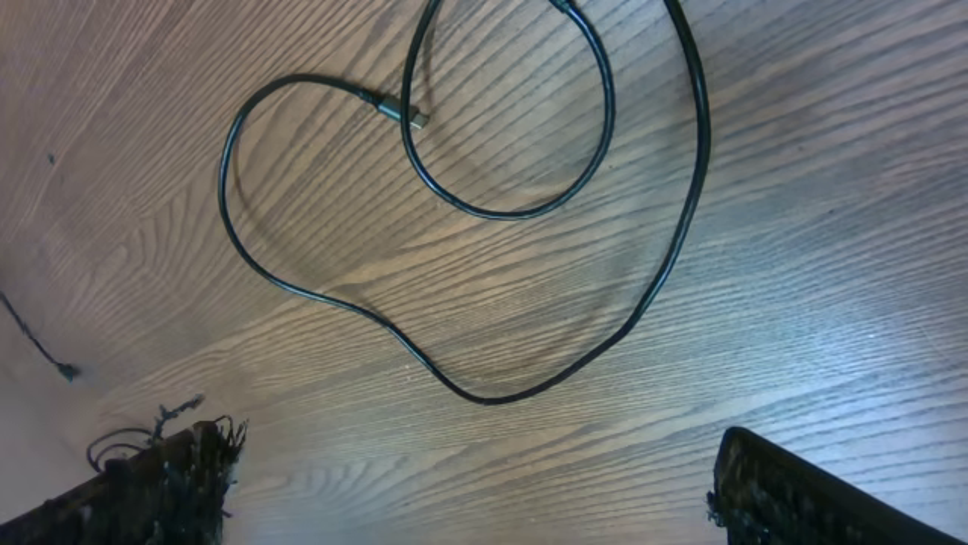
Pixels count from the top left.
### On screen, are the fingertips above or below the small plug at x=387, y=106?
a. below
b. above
a

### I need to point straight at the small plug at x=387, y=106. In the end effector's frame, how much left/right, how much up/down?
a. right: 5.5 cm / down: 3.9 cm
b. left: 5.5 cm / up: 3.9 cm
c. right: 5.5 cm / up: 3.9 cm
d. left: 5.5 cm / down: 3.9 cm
b

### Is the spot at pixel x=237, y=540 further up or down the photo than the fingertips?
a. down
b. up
a

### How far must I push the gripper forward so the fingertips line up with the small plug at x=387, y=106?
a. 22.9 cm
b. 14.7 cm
a

